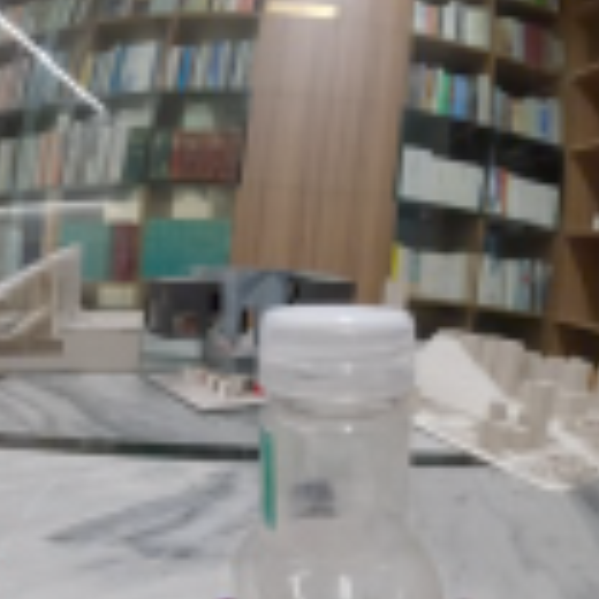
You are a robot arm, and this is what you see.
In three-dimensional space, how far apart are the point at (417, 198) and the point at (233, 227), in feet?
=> 3.0 ft.
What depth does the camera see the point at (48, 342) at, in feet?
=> 3.0 ft.
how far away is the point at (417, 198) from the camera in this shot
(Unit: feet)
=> 8.1 ft.
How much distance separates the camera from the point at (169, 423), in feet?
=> 2.1 ft.
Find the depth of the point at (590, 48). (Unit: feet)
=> 7.8 ft.
